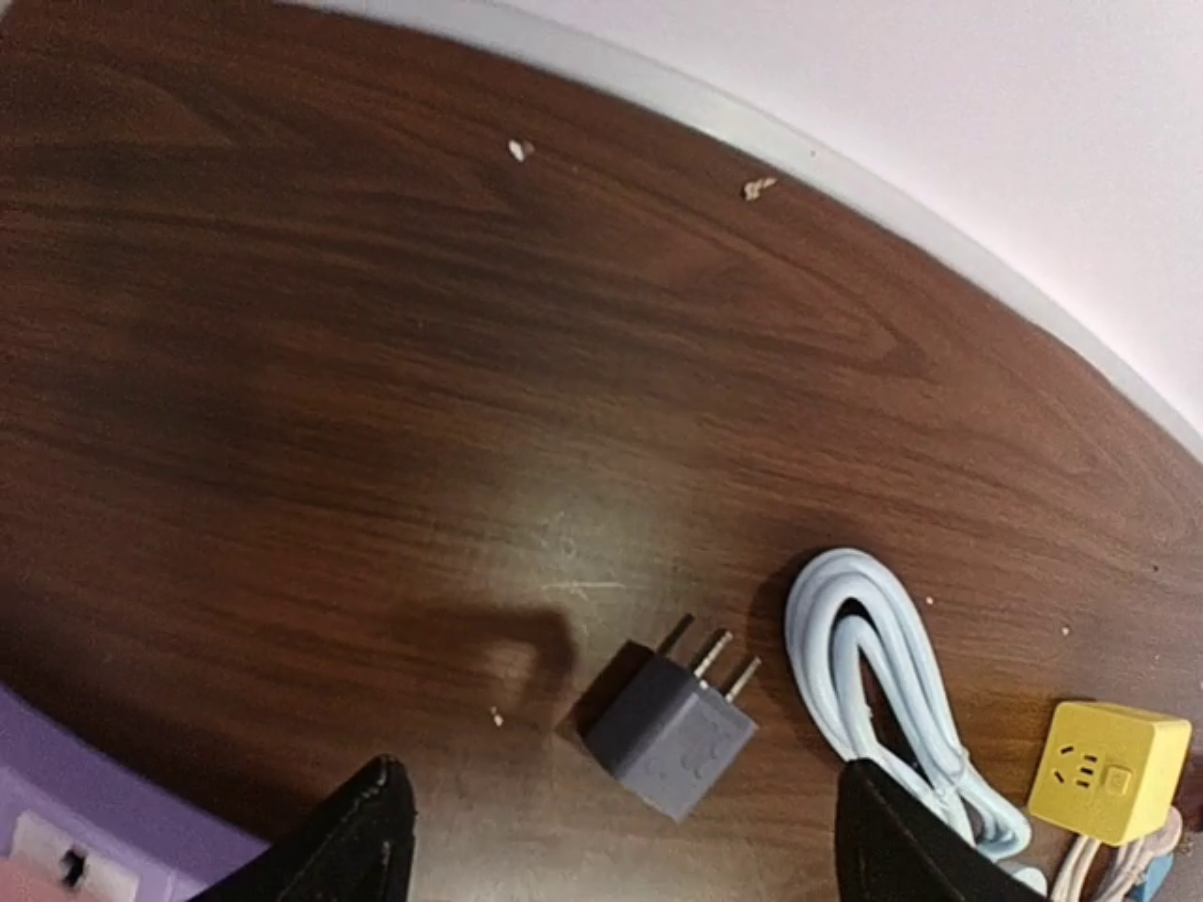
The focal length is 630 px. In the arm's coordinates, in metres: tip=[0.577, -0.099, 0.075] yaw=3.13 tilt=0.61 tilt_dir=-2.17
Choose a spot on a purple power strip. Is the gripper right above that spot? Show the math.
Purple power strip: at (109, 793)
Where the gripper would land: (524, 686)
Error right in the picture ≈ -0.114 m
Error up in the picture ≈ -0.027 m
Picture right, in the arm's axes = (cos(yaw), sin(yaw)) = (cos(3.13), sin(3.13)) = (-1.000, 0.012)
Picture up, in the arm's axes = (-sin(yaw), cos(yaw)) = (-0.012, -1.000)
Move = error right × picture right + error up × picture up = -0.114 × (-1.000, 0.012) + (-0.027) × (-0.012, -1.000) = (0.114, 0.026) m
Goal = tip + move = (0.577, -0.099) + (0.114, 0.026) = (0.691, -0.073) m
Length of the move = √(0.114² + 0.026²) = 0.117 m
Lined up (within 0.02 m)? 0.117 ≥ 0.02, so no
